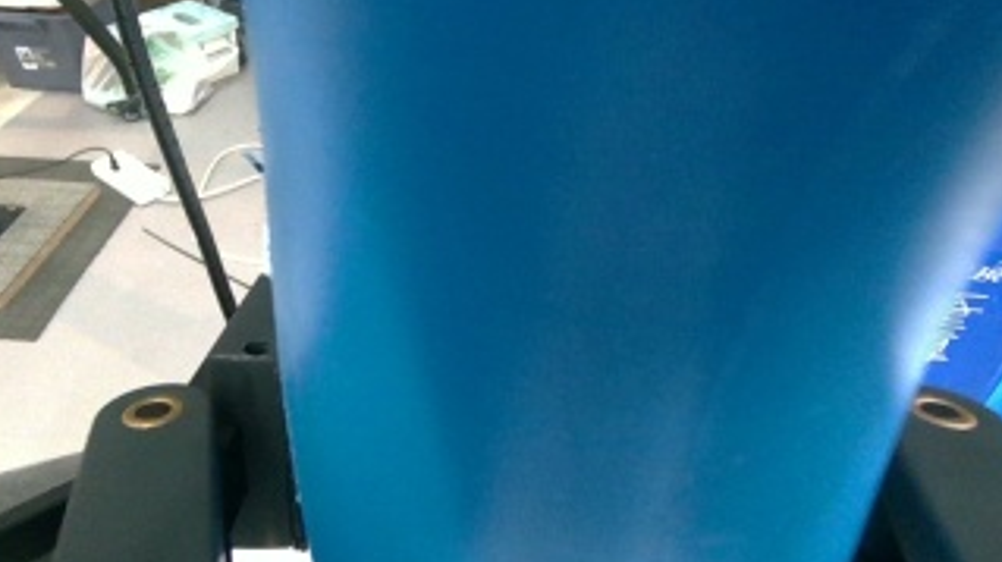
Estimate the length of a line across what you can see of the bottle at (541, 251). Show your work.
True size ≈ 5.1 cm
Endpoints: (274, 251), (981, 251)
Size in pixels = 981 - 274 = 707 px
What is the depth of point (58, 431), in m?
1.124
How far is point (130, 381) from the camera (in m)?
1.212
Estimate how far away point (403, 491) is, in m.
0.058
